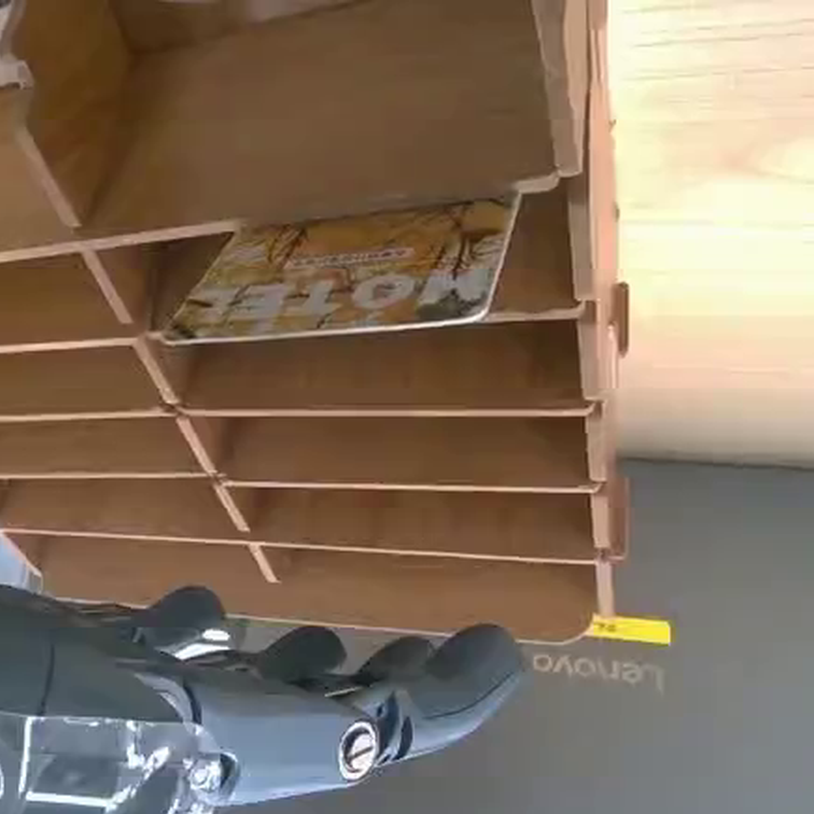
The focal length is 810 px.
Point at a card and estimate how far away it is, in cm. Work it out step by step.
Location: (344, 273)
Edge pixels: (188, 294), (505, 256)
Span in the image = √((505 - 188)² + (294 - 256)²) = 319 px
Real span ≈ 5.1 cm
Depth = focal length × real span / span in the image = 810 × 5.1 / 319 = 12.9 cm
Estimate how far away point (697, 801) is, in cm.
33.5
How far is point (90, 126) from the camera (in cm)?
16.1
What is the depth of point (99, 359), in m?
0.21
